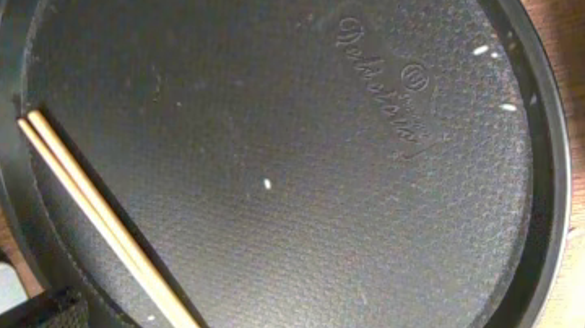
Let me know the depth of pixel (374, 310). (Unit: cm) ~31.2 cm
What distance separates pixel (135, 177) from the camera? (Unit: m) ~0.352 m
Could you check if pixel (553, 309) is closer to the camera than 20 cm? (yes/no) no
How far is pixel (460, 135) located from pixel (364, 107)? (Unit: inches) ~2.0 in
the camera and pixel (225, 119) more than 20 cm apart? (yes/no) yes
